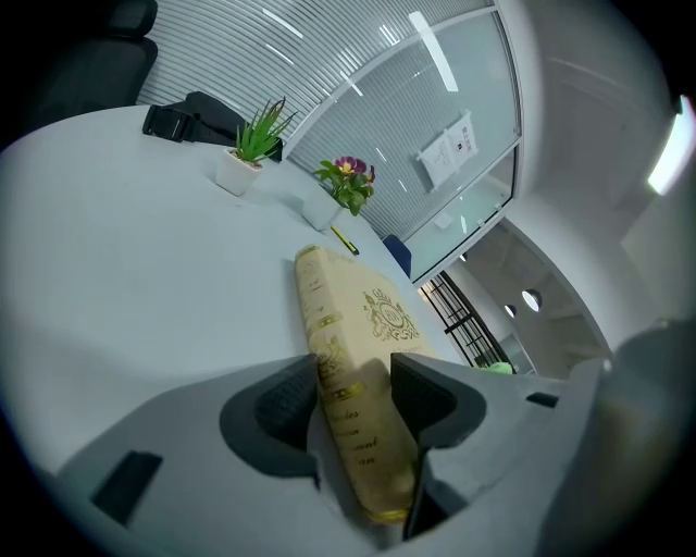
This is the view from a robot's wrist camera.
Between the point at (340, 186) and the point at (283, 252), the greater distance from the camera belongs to the point at (340, 186).
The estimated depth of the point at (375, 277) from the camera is 21 centimeters.
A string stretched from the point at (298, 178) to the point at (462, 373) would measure 62 centimeters.
